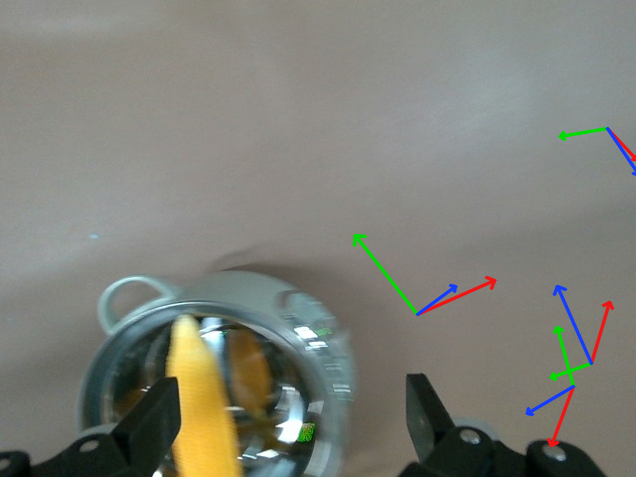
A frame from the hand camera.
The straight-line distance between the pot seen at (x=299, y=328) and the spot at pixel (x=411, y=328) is 16.7 centimeters.
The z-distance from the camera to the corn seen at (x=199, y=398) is 31.7 centimeters.
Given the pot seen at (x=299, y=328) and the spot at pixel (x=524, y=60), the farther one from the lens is the spot at pixel (x=524, y=60).
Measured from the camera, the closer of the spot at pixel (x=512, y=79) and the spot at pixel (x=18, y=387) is the spot at pixel (x=512, y=79).
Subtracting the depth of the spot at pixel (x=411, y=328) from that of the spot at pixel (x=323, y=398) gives -11.3 centimeters.
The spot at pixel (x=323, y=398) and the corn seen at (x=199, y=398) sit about 10.6 centimeters from each other.
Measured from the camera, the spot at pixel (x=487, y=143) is 42.3 centimeters away.
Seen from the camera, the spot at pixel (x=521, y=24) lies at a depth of 40.6 centimeters.
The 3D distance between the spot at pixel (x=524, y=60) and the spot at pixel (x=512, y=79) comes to 2.3 centimeters.
